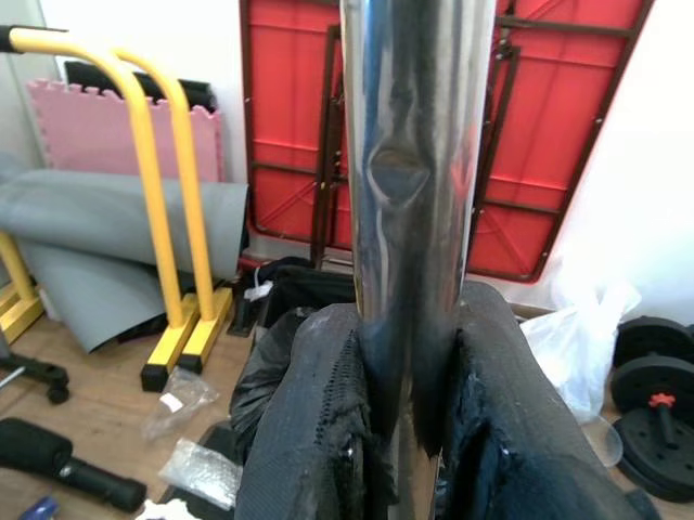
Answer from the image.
The depth at the surface at (162, 329) is 126.6 cm.
Along the camera's viewing axis, the surface at (28, 351) is 117.1 cm out.
Along the camera's viewing axis, the surface at (606, 128) is 108.6 cm out.
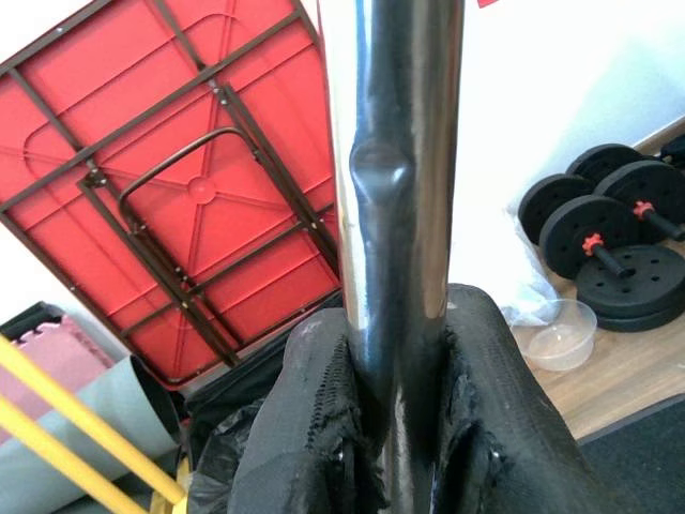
The depth at the surface at (301, 229) is 115.0 cm.
Along the camera's viewing axis, the surface at (160, 142) is 103.5 cm out.
Along the camera's viewing axis, the surface at (78, 95) is 97.8 cm out.
